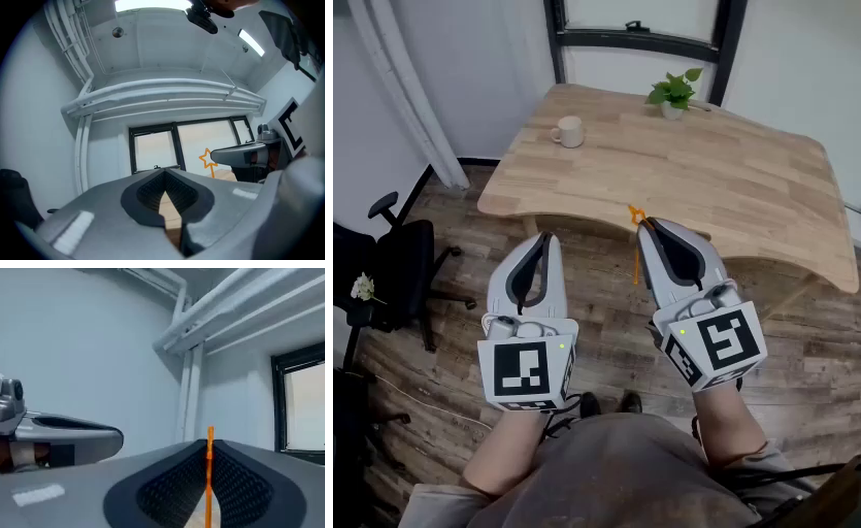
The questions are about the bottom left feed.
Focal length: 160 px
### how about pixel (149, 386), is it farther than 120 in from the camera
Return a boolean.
False

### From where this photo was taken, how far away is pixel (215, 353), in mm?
1625 mm

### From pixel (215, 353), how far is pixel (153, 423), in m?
1.012 m

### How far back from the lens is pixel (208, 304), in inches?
38.3 in

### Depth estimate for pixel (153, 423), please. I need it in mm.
1847 mm

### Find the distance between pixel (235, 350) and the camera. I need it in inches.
52.8 in

